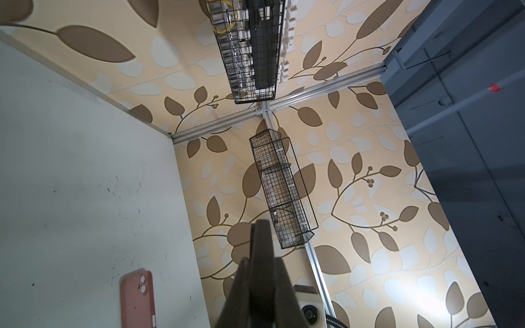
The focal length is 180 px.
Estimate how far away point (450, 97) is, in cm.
243.2
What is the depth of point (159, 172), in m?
0.59
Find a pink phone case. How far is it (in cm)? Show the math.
Pixel: (136, 298)
Edge pixels: (120, 300), (154, 297)
Size in pixels = sqrt((154 - 120)**2 + (300 - 297)**2) = 34 px
Physical size ~ 7.4 cm
Distance = focal length * physical size / size in pixels = 180 * 7.4 / 34 = 39.2 cm
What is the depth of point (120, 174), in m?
0.43
